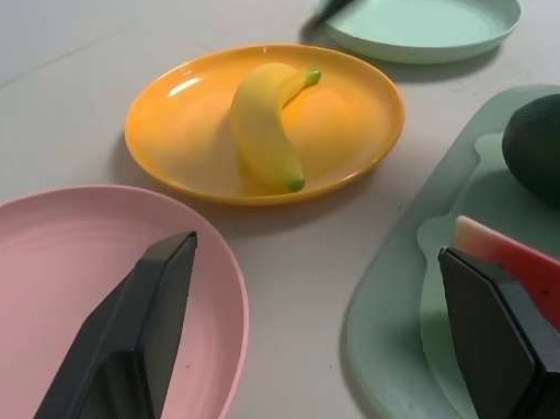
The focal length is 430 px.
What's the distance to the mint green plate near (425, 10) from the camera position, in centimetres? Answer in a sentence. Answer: The mint green plate near (425, 10) sits 45.2 centimetres from the camera.
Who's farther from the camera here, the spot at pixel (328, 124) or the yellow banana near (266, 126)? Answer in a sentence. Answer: Of the spot at pixel (328, 124) and the yellow banana near (266, 126), the more distant from the viewpoint is the spot at pixel (328, 124).
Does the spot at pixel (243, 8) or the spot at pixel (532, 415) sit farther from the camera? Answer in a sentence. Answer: Of the spot at pixel (243, 8) and the spot at pixel (532, 415), the camera is farther from the spot at pixel (243, 8).
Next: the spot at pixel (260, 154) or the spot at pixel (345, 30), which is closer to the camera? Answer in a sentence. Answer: Comparing the spot at pixel (260, 154) with the spot at pixel (345, 30), the nearer to the camera is the spot at pixel (260, 154).
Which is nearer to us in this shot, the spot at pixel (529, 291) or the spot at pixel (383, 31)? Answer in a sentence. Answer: Of the two, the spot at pixel (529, 291) and the spot at pixel (383, 31), the one nearest the camera is the spot at pixel (529, 291).
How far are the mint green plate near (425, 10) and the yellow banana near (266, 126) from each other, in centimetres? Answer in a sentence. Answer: The straight-line distance between the mint green plate near (425, 10) and the yellow banana near (266, 126) is 28.2 centimetres.
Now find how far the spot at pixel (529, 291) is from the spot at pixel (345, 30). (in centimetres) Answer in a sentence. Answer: Measured in 3D, the distance from the spot at pixel (345, 30) to the spot at pixel (529, 291) is 34.0 centimetres.
